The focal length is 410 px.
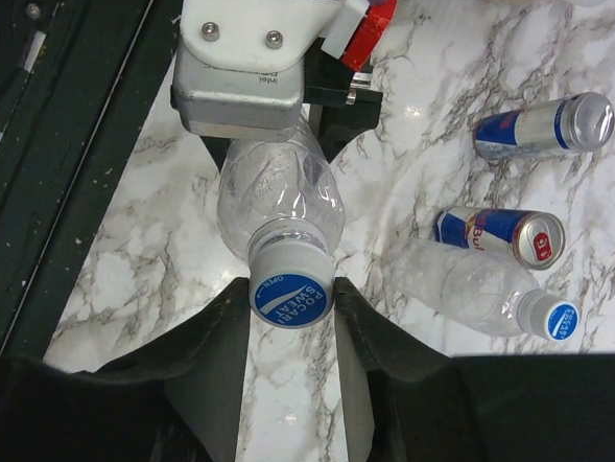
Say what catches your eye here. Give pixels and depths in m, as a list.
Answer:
- blue bottle cap (290, 294): 0.137 m

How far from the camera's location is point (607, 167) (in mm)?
538

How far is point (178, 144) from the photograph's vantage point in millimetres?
393

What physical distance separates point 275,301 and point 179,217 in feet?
0.944

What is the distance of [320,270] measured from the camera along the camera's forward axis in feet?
0.452

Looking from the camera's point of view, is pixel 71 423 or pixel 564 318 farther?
pixel 564 318

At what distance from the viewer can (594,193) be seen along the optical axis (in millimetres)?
536

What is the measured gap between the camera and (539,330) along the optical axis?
0.886 feet

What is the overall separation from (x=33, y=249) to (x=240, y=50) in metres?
0.341

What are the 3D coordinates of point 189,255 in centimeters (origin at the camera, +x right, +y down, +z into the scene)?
(-11.7, 2.4, 40.6)

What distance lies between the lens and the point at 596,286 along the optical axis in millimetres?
555

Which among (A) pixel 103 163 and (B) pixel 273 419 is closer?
(A) pixel 103 163

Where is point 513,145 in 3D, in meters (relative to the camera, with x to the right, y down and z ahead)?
(0.212, -0.088, 0.420)

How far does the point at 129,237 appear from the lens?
0.389m

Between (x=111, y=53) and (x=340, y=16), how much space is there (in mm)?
333

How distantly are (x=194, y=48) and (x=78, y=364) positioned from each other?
1.210 ft

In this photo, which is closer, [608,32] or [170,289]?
[170,289]

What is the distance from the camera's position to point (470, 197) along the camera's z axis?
48.6 cm
